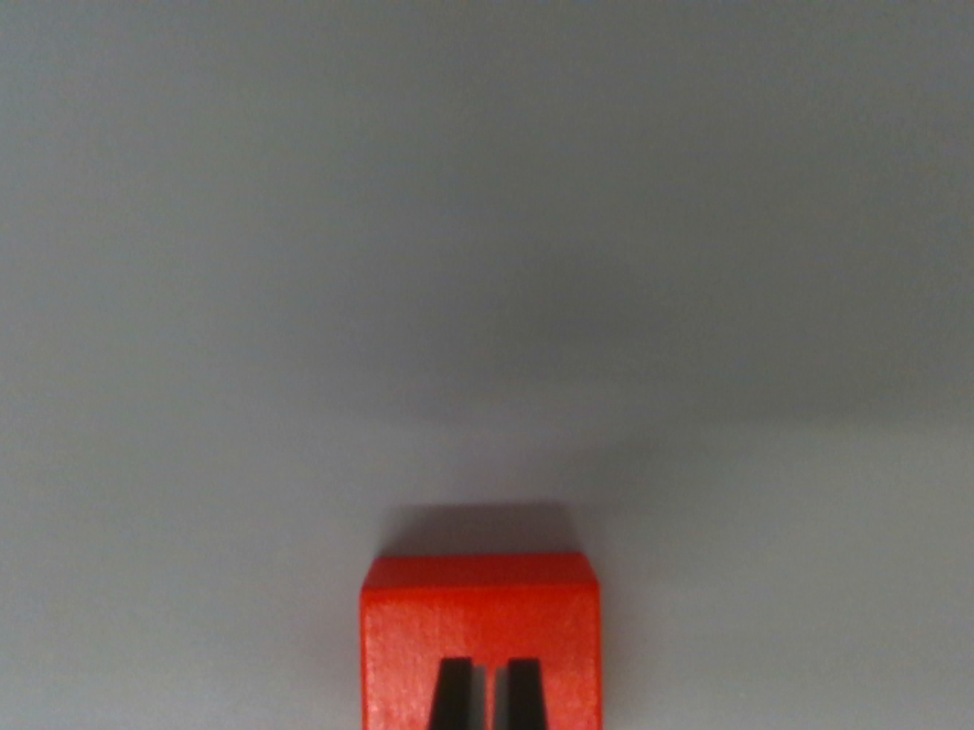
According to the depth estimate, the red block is 17 cm from the camera.
